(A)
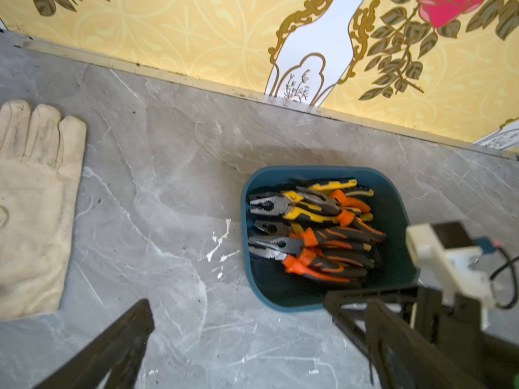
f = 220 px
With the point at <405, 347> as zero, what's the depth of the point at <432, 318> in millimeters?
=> 99
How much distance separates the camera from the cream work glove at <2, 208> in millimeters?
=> 245
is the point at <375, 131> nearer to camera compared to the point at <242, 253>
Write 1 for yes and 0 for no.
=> 0
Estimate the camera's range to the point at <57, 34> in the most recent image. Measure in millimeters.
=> 337
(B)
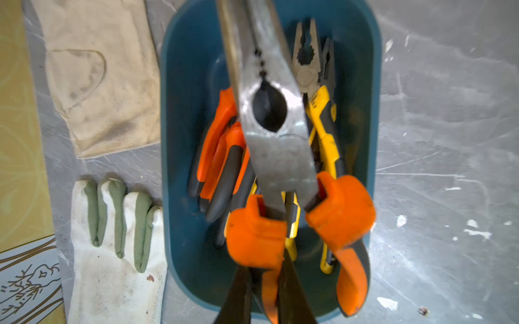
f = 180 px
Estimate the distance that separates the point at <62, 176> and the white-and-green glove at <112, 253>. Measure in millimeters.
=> 120
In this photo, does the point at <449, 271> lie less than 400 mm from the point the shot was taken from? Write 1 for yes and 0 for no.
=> 1
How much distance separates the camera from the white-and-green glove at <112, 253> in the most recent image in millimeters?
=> 234
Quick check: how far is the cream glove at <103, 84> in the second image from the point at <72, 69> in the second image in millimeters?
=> 39
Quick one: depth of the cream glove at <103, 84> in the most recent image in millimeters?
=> 217
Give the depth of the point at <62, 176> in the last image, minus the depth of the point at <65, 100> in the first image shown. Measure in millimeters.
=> -67
